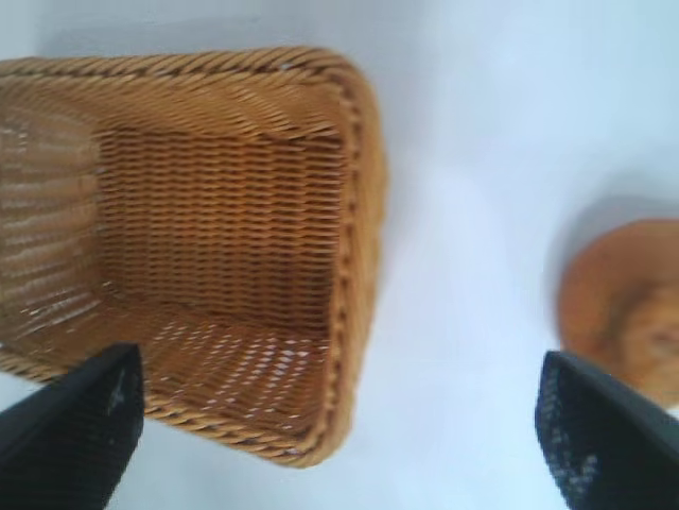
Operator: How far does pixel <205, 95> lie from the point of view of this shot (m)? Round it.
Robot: Close to 0.28 m.
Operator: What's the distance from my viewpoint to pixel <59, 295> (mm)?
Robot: Somewhere near 394 mm.
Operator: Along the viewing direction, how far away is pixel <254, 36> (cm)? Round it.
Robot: The camera is 34 cm from pixel <254, 36>.
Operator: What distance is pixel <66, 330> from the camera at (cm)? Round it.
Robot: Close to 38 cm.
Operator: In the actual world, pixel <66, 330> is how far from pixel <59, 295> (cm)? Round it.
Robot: Roughly 3 cm in a straight line.
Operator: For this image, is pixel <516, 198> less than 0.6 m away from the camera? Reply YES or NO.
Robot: YES.
